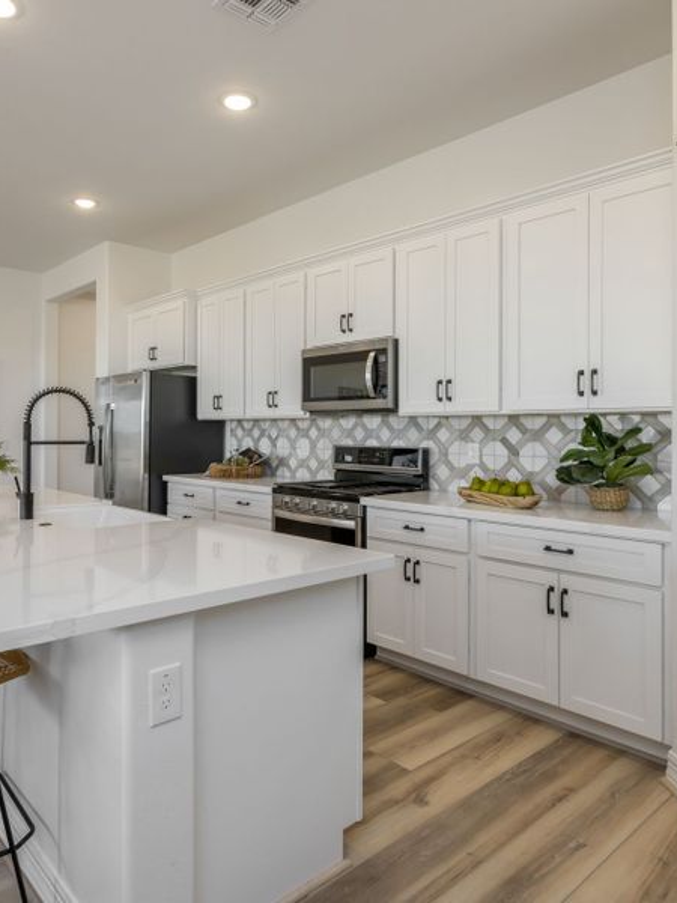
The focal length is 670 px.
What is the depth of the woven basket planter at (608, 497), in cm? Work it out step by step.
Opposite edges: (587, 498), (630, 498)
Actual span ≈ 18.2 cm
Apparent span = 630 − 587 = 43 px
Depth = focal length × actual span ÷ apparent span = 670 × 18.2 ÷ 43 = 283.6 cm
